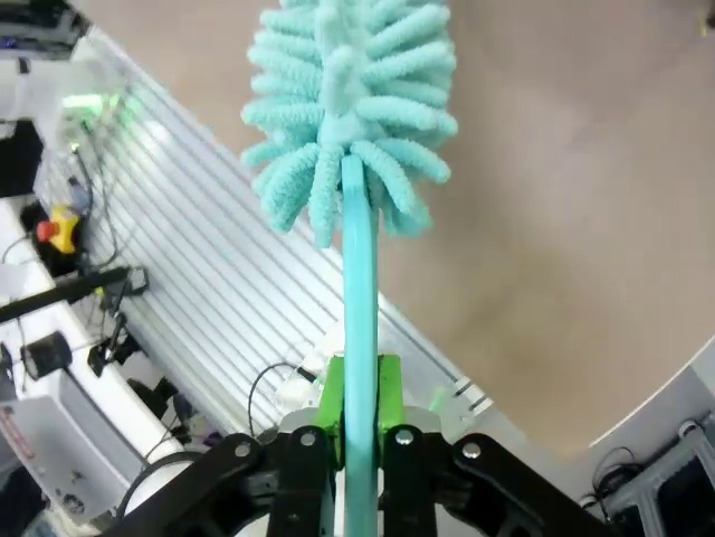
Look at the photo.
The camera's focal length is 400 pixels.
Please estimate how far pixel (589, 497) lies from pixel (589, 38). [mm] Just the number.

1623

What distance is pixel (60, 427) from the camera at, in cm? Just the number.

75.6

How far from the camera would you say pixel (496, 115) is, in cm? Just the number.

31.2

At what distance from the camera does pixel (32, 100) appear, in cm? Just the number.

50.3

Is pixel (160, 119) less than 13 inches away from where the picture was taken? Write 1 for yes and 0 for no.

0

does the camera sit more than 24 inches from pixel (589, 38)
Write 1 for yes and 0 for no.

0

